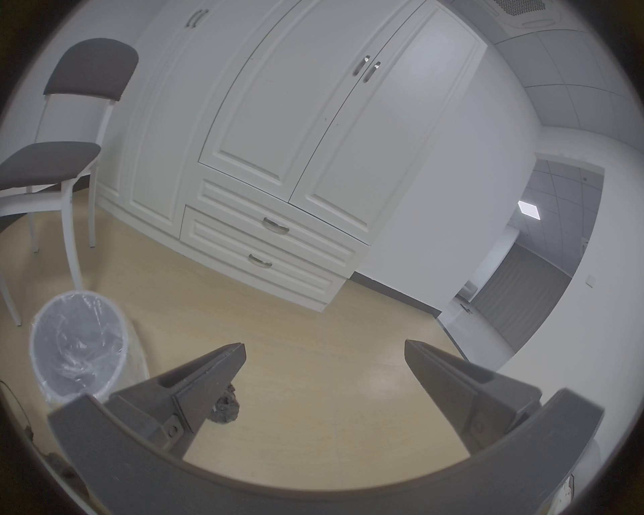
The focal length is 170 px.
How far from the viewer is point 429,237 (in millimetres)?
1373

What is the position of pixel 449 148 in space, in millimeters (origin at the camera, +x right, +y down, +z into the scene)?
(1008, -865, 1044)

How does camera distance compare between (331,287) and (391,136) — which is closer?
(391,136)

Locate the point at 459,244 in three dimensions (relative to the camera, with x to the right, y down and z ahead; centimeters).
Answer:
(134.7, -12.8, 143.4)

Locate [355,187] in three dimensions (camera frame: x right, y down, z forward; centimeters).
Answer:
(12.8, -27.3, 63.8)

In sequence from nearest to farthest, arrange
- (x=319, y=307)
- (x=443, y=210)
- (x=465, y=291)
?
(x=319, y=307) < (x=443, y=210) < (x=465, y=291)

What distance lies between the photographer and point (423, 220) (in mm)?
1303

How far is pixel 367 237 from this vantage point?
2.402 ft

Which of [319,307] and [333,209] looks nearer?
[333,209]

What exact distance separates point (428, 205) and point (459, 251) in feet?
2.175

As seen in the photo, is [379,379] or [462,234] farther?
[462,234]

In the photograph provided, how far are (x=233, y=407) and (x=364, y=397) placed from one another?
1.795 feet

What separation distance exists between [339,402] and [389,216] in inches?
29.66

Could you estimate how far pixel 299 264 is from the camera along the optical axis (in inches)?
30.14

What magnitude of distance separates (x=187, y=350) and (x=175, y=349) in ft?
0.125

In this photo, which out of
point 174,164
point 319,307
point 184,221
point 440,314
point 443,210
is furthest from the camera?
point 440,314

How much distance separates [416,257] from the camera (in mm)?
1456

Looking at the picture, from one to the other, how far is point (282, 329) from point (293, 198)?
538 millimetres

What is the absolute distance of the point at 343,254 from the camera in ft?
2.473

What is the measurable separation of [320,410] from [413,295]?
5.007 ft

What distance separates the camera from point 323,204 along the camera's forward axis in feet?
2.166

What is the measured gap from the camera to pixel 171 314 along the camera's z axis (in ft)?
1.537

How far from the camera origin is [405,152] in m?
0.583
